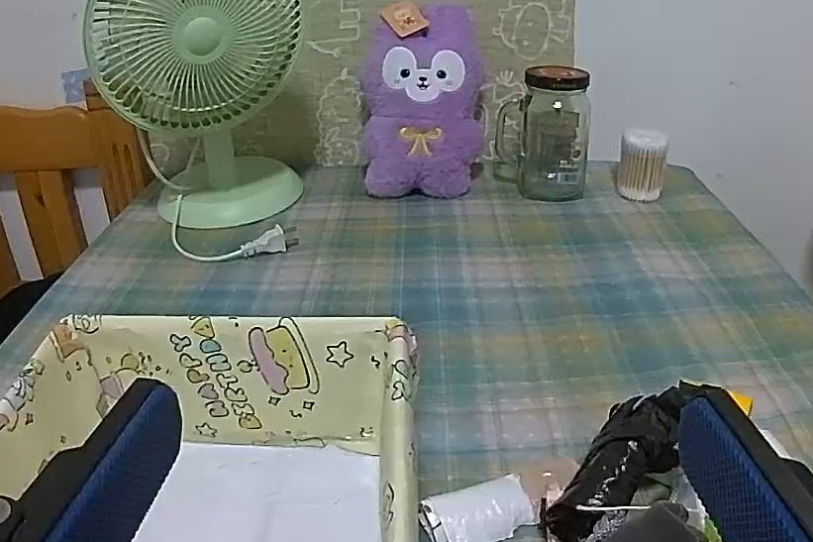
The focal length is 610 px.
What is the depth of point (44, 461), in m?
0.243
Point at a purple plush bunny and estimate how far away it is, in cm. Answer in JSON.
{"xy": [422, 138], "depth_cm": 65.5}
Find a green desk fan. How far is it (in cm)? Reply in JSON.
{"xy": [191, 12], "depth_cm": 49.8}
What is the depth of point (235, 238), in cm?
59.8
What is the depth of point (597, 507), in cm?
24.8
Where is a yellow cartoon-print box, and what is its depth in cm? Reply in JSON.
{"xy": [273, 379], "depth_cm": 30.9}
